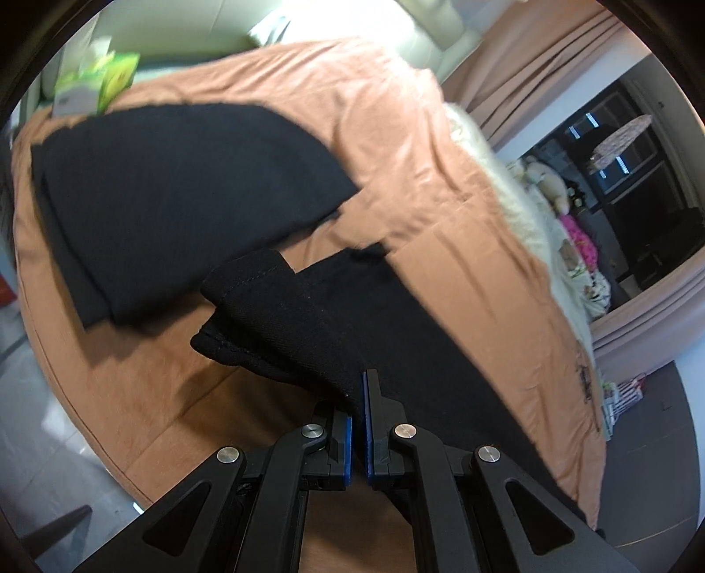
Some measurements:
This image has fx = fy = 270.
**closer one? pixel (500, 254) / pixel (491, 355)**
pixel (491, 355)

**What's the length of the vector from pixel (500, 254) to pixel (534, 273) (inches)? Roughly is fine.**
9

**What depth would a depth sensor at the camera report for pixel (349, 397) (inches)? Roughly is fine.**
4

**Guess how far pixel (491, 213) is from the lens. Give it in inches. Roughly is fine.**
27

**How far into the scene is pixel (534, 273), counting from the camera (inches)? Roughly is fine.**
27

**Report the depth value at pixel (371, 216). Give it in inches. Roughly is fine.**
13

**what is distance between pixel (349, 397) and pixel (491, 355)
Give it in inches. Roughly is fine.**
13

